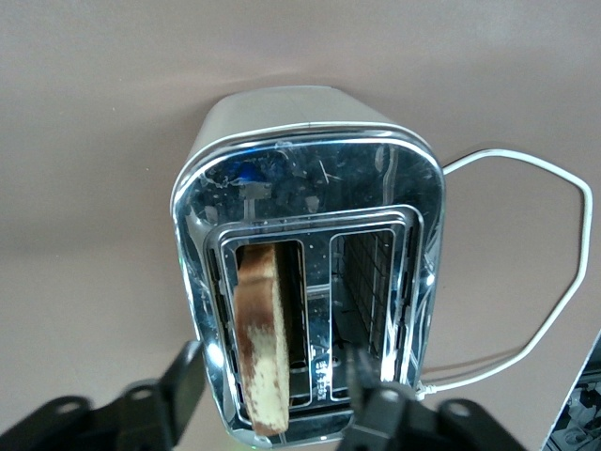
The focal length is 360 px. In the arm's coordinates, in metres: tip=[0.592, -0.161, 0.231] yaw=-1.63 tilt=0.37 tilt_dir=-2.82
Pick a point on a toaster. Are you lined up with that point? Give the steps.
Toaster: pixel (299, 168)
Going straight down, the gripper lands at: (276, 337)
Gap right in the picture ~ 0.017 m
Gap up in the picture ~ 0.073 m
Picture right, in the arm's axes = (cos(yaw), sin(yaw)) = (cos(-1.63), sin(-1.63)) = (-0.059, -0.998)
Picture up, in the arm's axes = (-sin(yaw), cos(yaw)) = (0.998, -0.059)
Move = gap right * picture right + gap up * picture up = 0.017 * (-0.059, -0.998) + 0.073 * (0.998, -0.059) = (0.072, -0.021) m
New position = tip + move = (0.592, -0.161) + (0.072, -0.021) = (0.664, -0.182) m
Length of the move = sqrt(0.072**2 + (-0.021)**2) = 0.075 m
Lined up (within 0.02 m)? 0.075 >= 0.02, so no
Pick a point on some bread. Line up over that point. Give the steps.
Bread: pixel (259, 295)
Going straight down, the gripper lands at: (276, 337)
Gap right in the picture ~ -0.007 m
Gap up in the picture ~ 0.015 m
Picture right, in the arm's axes = (cos(yaw), sin(yaw)) = (cos(-1.63), sin(-1.63)) = (-0.059, -0.998)
Picture up, in the arm's axes = (-sin(yaw), cos(yaw)) = (0.998, -0.059)
Move = gap right * picture right + gap up * picture up = -0.007 * (-0.059, -0.998) + 0.015 * (0.998, -0.059) = (0.015, 0.006) m
New position = tip + move = (0.592, -0.161) + (0.015, 0.006) = (0.607, -0.155) m
Length of the move = sqrt(0.015**2 + 0.006**2) = 0.016 m
Lined up before moving (within 0.02 m)? 0.016 < 0.02, so yes
